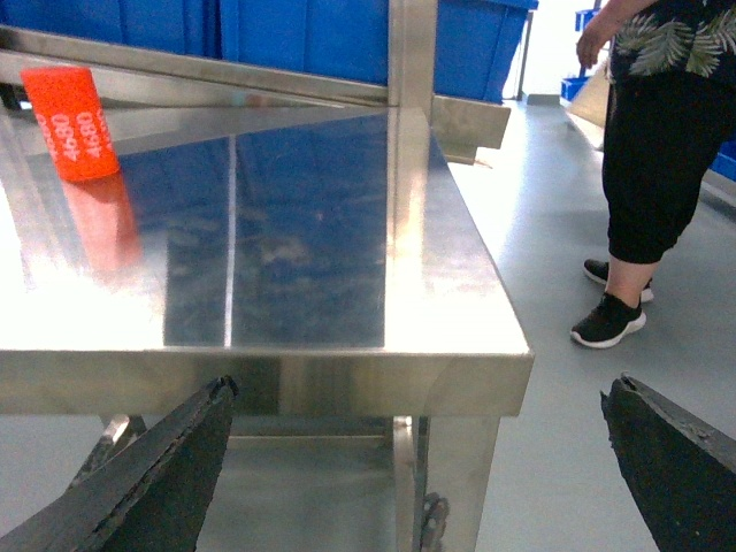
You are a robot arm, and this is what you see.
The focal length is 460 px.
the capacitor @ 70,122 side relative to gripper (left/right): Left
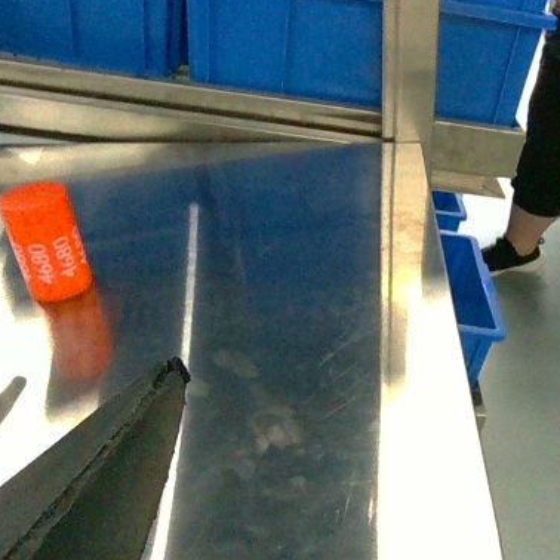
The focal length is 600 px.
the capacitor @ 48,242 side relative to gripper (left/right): Left
